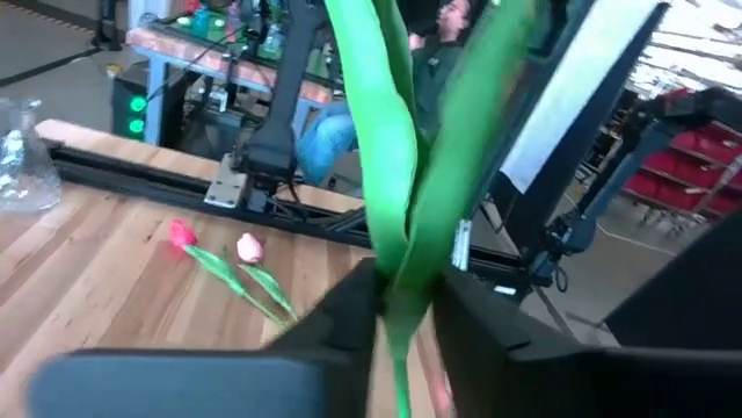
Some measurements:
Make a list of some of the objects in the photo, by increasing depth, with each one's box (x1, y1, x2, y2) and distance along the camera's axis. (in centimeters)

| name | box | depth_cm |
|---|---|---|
| clear glass vase | [0, 98, 61, 212] | 48.2 |
| pink tulip | [169, 219, 197, 247] | 53.6 |
| pink tulip | [237, 233, 263, 264] | 56.1 |
| black computer tower | [111, 62, 195, 147] | 189.9 |
| red storage bin | [694, 132, 739, 165] | 417.7 |
| red storage bin | [672, 157, 723, 188] | 432.8 |
| red storage bin | [655, 183, 704, 210] | 448.5 |
| red storage bin | [624, 173, 660, 199] | 454.0 |

